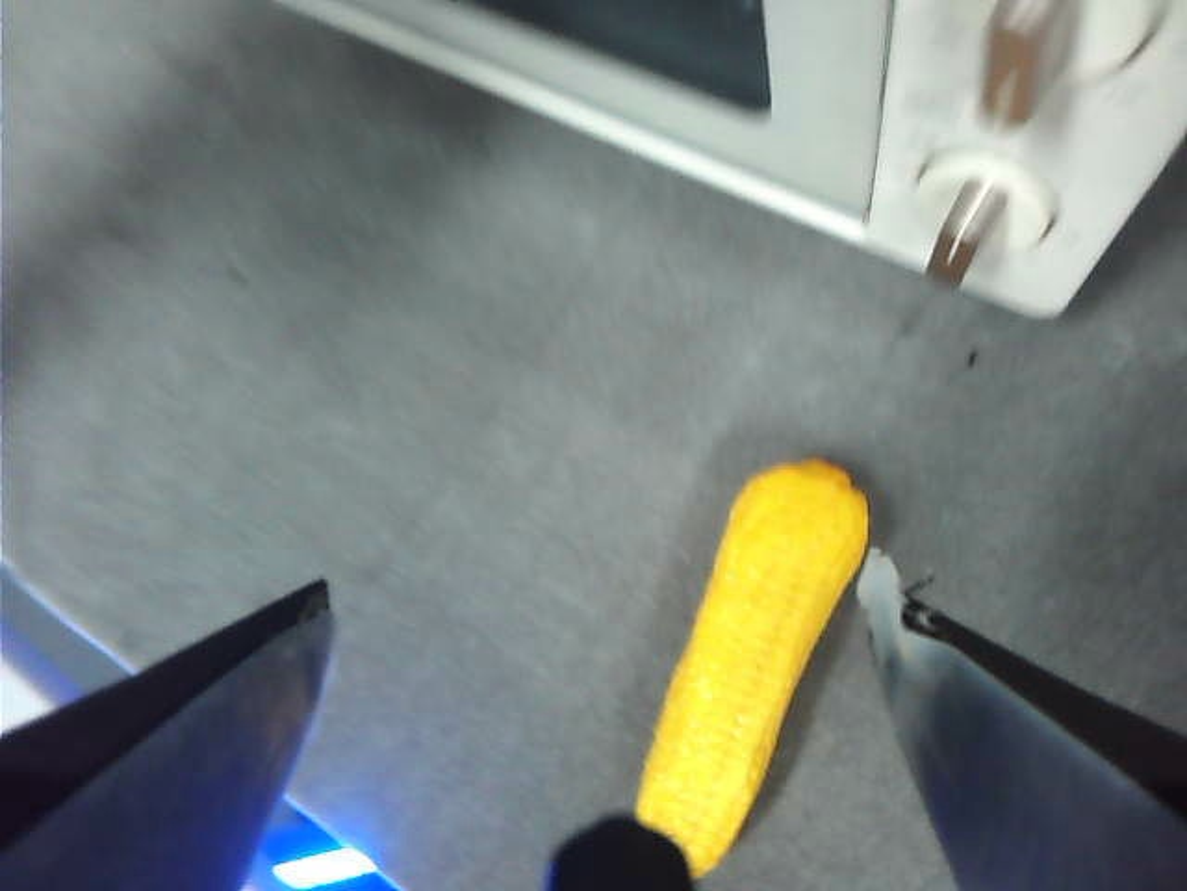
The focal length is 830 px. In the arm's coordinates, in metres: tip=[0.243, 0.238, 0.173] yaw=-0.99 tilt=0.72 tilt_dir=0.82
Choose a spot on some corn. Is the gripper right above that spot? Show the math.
Corn: pixel (761, 650)
Spot straight below the gripper: (693, 664)
Error right in the image ≈ 0.022 m
Error up in the image ≈ 0.005 m
Image right, in the arm's axes = (cos(yaw), sin(yaw)) = (cos(-0.99), sin(-0.99)) = (0.549, -0.836)
Image up, in the arm's axes = (-sin(yaw), cos(yaw)) = (0.836, 0.549)
Move = error right × image right + error up × image up = 0.022 × (0.549, -0.836) + 0.005 × (0.836, 0.549) = (0.016, -0.016) m
Target = tip + move = (0.243, 0.238) + (0.016, -0.016) = (0.259, 0.222) m
Length of the move = √(0.016² + (-0.016)²) = 0.023 m
Lined up (within 0.02 m)? 0.023 ≥ 0.02, so no
